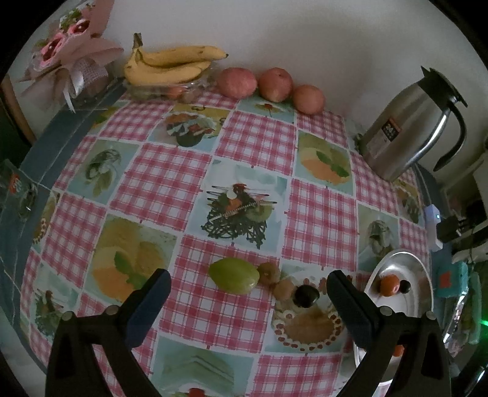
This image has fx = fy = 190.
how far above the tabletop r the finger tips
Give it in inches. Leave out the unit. 3.4
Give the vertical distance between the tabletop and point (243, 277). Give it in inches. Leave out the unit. 1.2
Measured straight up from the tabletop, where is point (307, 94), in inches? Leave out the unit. 1.8
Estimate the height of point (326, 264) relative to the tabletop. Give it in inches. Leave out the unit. 0.0
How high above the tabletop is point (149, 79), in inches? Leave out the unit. 2.4
